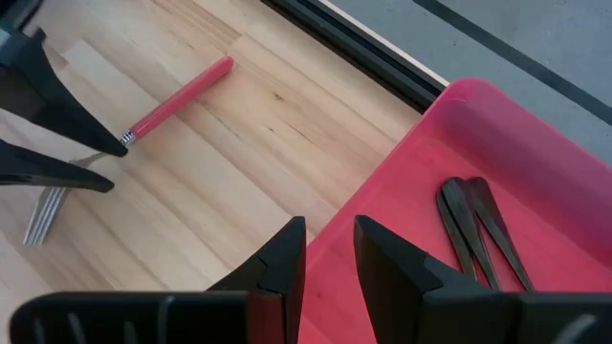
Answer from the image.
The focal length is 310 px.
To centre the red tray @ <479, 137> in a zoomed-in view, which direction should the view window pan, right or left?
right
Is the pixel column number of the handle higher than that of the image's centre column?
no
